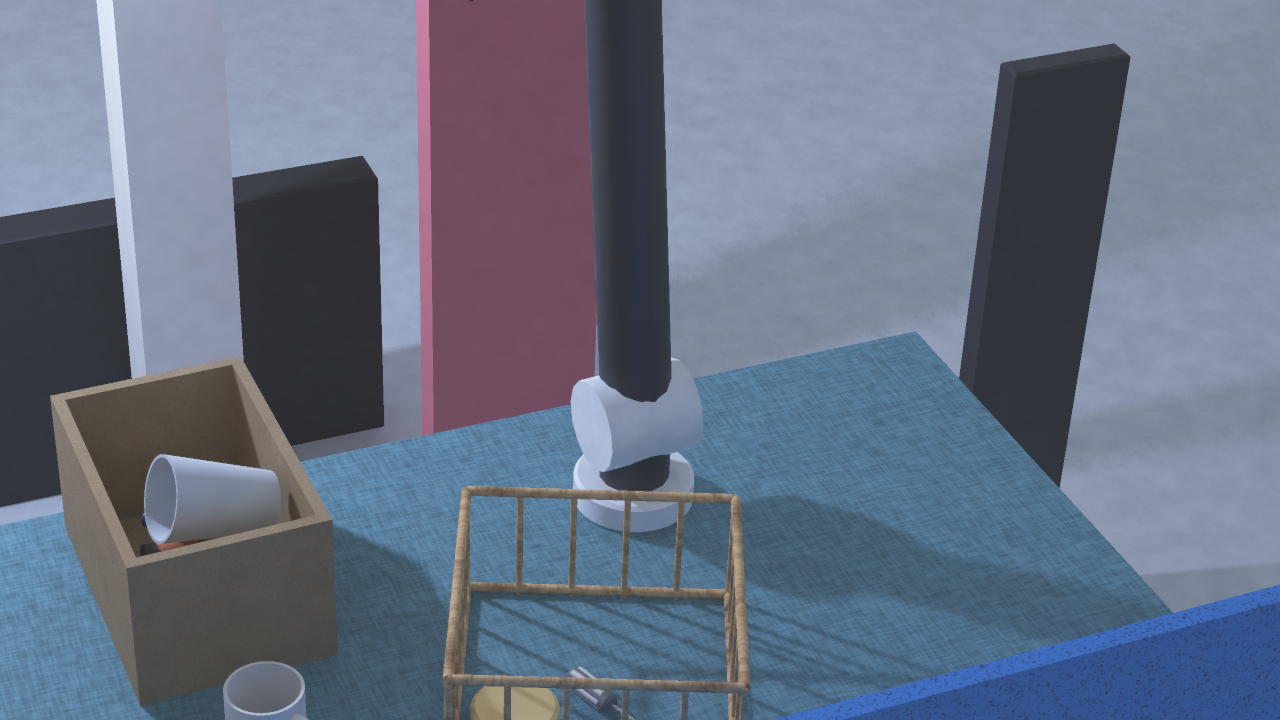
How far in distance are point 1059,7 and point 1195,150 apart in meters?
0.68

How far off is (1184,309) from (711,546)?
2228mm

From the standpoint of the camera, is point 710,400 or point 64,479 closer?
point 64,479

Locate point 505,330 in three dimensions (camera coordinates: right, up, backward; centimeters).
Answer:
(-20.0, 4.4, -370.5)

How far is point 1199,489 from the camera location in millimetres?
4173

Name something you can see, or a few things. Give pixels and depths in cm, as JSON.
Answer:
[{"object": "screwdriver", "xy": [595, 696], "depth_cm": 241.1}]

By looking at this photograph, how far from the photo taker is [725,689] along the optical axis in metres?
2.26

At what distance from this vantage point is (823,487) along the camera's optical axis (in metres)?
2.73

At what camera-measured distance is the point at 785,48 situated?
5466 millimetres

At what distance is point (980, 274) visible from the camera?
3.52 m

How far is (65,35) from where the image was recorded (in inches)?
212.19

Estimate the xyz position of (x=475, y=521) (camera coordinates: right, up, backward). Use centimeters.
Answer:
(-17.6, -17.3, -266.1)

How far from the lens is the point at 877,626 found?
254.2cm

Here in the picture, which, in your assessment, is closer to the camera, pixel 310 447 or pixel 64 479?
pixel 64 479

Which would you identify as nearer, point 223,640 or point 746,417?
point 223,640

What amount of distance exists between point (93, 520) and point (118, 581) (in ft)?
0.31

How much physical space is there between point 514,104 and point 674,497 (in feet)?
3.75

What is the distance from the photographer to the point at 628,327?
2.56 meters
